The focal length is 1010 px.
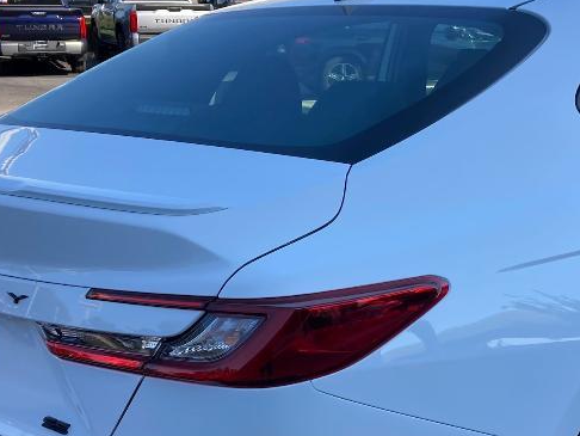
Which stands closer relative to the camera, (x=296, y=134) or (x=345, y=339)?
(x=345, y=339)

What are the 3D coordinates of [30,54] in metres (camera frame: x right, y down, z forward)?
(-4.81, -3.02, 19.84)

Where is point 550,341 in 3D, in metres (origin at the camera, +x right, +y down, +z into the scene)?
(0.52, 0.24, 1.97)

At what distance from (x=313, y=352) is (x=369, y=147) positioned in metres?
0.52

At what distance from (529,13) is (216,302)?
125 cm

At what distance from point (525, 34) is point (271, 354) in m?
1.16

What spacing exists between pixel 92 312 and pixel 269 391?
35 cm

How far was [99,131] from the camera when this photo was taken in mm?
2484

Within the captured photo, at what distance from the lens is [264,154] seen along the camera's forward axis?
2126mm

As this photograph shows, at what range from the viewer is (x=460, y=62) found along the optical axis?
7.78ft

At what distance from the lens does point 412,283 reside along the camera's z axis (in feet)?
5.90

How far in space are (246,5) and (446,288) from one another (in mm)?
1805

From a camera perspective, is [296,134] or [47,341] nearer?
[47,341]

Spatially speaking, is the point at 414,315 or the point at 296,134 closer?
the point at 414,315

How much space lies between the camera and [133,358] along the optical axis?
5.77 ft

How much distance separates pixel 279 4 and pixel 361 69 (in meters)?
0.73

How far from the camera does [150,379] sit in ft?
5.72

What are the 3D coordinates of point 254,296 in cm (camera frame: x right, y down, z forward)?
(-6, 13, 168)

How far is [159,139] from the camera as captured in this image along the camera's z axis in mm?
2342

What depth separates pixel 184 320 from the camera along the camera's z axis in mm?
1710

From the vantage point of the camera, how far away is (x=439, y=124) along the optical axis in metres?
2.10
